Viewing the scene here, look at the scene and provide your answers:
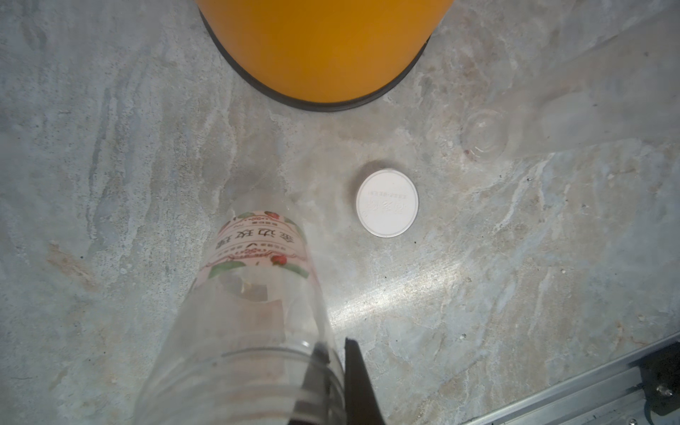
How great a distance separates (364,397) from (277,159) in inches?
8.14

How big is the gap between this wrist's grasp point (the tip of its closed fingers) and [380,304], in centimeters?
17.2

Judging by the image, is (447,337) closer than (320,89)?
No

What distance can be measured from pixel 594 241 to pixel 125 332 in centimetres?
51.4

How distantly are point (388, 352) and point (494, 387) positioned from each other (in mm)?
137

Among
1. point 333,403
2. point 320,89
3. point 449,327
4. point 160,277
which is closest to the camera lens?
point 333,403

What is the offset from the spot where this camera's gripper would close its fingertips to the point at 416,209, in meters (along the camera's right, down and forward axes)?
(0.081, -0.057, 0.142)

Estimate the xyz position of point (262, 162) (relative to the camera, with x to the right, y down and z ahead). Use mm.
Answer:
(-72, -50, 234)

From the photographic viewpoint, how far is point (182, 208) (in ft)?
0.758

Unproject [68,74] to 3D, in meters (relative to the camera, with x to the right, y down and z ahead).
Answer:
(-0.241, -0.120, 0.214)

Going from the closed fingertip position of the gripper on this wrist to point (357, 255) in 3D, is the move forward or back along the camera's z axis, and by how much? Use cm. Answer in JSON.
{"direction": "forward", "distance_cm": 15.4}

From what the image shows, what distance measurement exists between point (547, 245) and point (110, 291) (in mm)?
462

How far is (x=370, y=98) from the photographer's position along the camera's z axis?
0.231m

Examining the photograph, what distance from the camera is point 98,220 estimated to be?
0.226 m

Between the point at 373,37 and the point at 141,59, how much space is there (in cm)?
21.9

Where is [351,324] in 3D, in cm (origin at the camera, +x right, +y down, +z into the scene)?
(1.7, 10.8, 25.4)

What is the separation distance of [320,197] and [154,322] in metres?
0.203

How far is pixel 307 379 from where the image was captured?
0.237 feet

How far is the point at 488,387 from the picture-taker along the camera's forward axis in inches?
10.84

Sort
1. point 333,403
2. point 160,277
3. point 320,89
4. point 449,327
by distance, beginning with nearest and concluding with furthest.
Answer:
point 333,403, point 320,89, point 160,277, point 449,327

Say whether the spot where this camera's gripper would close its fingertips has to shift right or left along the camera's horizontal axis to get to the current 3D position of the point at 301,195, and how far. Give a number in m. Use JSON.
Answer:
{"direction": "left", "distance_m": 0.034}

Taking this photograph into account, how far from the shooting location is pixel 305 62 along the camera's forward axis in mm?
159

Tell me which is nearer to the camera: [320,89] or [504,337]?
[320,89]

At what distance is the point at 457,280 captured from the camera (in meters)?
0.261

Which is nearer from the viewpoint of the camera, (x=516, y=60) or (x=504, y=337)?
(x=516, y=60)

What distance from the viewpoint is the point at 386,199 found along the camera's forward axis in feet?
0.764

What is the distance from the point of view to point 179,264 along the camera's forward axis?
23.5cm
